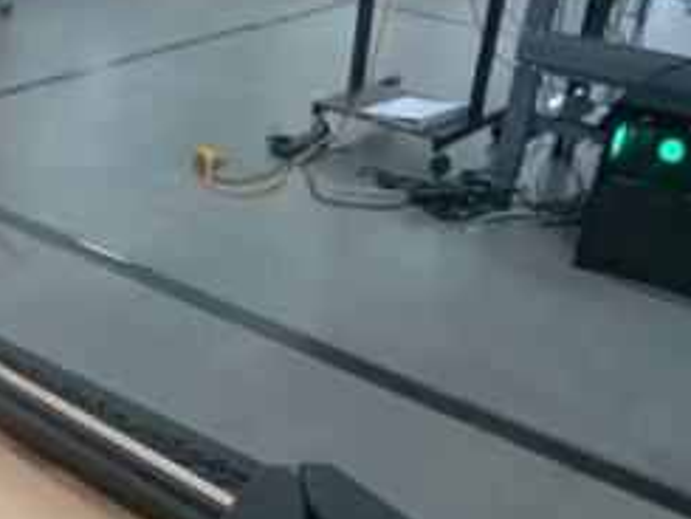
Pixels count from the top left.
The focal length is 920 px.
Let me know the depth of the point at (427, 176).
3.3 m
How far back from the lens is the point at (63, 272)?
2.4 m
If you measured straight from the point at (294, 266) to the point at (542, 376) with a ruler, what would you get?
0.7 m
Tell me the depth offset from the point at (542, 376) to the point at (131, 102).
1.5 m
